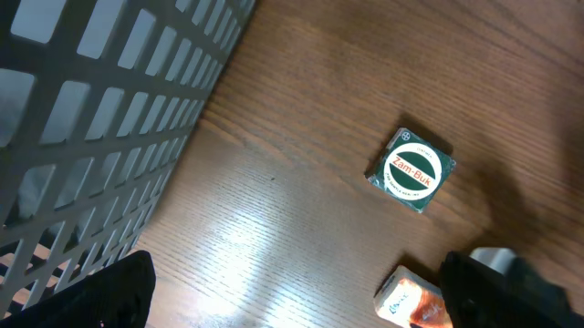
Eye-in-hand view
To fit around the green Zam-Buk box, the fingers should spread 63 mm.
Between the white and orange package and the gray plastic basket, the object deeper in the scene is the white and orange package.
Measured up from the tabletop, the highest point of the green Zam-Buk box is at 27 mm.
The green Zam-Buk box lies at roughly 287 mm from the camera.
